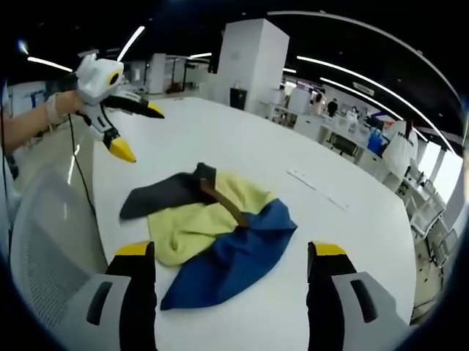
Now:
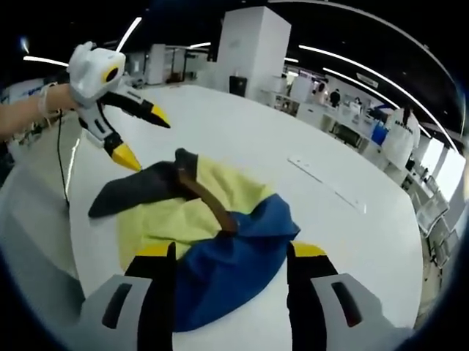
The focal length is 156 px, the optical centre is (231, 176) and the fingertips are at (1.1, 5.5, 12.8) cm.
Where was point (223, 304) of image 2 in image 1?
[242, 282]
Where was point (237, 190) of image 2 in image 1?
[247, 195]
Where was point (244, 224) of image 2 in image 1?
[255, 221]
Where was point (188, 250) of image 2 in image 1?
[214, 241]
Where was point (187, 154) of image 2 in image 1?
[206, 167]
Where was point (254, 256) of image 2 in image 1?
[263, 244]
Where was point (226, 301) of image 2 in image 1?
[244, 279]
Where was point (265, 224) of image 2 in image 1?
[270, 221]
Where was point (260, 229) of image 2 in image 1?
[266, 225]
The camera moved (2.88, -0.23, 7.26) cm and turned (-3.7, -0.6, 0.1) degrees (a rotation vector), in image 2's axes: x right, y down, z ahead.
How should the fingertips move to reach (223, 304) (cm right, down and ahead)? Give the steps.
In image 1: (242, 282)
Lens distortion: too large to triangulate
Estimated depth ≈ 13.4 cm
Right of the camera ≈ -0.8 cm
Down from the camera ≈ 14.9 cm
From the fingertips = (right, down, depth) - fingertips = (-0.8, 14.9, 13.4) - (1.1, 5.5, 12.8) = (-1.9, 9.4, 0.6) cm
If I closed now, would that point be between the fingertips? no
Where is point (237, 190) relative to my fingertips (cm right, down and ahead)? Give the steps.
In image 1: (247, 195)
Lens distortion: small
Corrected for the turn = (247, 195) rotated by (3.7, 0.6, -0.1) degrees = (249, 185)
Disparity in x = 249 - 237 = 12 px
Pixels from centre = 249 - 231 = 18 px
Depth = (focal length × move right - pixels from centre × move ahead) / disparity = (156 × 2.88 - 18 × 7.26) / 12 = (449.28 - 130.68) / 12 = 318.6 / 12 = 26.6 cm
Right of the camera = (x - centre x) × depth / focal length = (237 - 231) × 26.6 / 156 = 1.0 cm
Down from the camera = (y - centre y) × depth / focal length = (190 - 176) × 26.6 / 156 = 2.4 cm
From the fingertips = (right, down, depth) - fingertips = (1.0, 2.4, 26.6) - (1.1, 5.5, 12.8) = (-0.1, -3.1, 13.8) cm
If I closed now, would that point be between the fingertips? no
